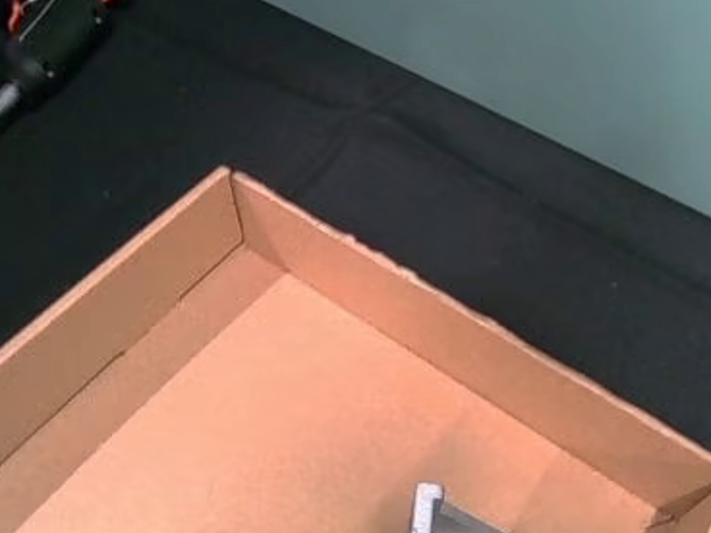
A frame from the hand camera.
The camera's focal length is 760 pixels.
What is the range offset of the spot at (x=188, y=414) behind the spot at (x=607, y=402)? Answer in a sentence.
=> The distance from the camera to the spot at (x=188, y=414) exceeds that to the spot at (x=607, y=402) by 0.035 m.
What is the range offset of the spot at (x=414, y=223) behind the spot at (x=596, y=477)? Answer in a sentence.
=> The distance from the camera to the spot at (x=414, y=223) exceeds that to the spot at (x=596, y=477) by 0.069 m.
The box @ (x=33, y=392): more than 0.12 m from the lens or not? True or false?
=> True
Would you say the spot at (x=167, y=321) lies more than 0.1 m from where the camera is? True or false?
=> True
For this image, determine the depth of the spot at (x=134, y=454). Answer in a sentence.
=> The camera is separated from the spot at (x=134, y=454) by 0.253 m.
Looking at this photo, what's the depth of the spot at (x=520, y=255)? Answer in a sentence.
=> The z-distance from the camera to the spot at (x=520, y=255) is 0.308 m.
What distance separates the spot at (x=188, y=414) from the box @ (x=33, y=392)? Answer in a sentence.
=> The straight-line distance between the spot at (x=188, y=414) and the box @ (x=33, y=392) is 0.051 m.
